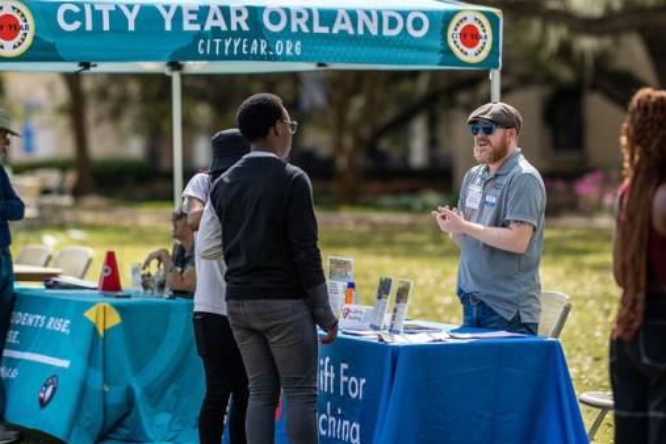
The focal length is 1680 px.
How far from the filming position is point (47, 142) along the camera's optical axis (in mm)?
61890

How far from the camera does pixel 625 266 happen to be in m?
5.78

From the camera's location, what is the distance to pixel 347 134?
130 ft

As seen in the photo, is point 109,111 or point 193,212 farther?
point 109,111

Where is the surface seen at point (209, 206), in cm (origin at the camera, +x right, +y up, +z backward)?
(-57, 7, -778)

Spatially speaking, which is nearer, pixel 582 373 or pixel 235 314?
pixel 235 314

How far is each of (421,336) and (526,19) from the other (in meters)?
22.5

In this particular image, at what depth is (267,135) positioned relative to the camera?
7.37m

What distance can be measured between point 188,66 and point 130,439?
141 inches

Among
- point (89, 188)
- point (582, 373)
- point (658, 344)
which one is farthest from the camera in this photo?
point (89, 188)

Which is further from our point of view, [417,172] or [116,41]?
[417,172]

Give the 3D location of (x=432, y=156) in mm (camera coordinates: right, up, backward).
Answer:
(3071, 2000, -51612)

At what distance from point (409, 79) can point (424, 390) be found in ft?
115

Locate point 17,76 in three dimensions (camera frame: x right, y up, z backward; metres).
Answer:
(-9.56, 4.40, -50.81)

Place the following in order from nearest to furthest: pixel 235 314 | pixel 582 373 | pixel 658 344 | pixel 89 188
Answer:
pixel 658 344
pixel 235 314
pixel 582 373
pixel 89 188

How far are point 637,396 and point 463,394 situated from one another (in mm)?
1963

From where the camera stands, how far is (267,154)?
7.39 metres

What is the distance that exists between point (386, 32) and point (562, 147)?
39.6 m

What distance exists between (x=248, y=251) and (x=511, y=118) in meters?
1.50

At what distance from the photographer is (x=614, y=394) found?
5.98 metres

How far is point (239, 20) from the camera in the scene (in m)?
8.77

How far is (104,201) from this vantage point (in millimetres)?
40495

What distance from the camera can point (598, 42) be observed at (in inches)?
1381
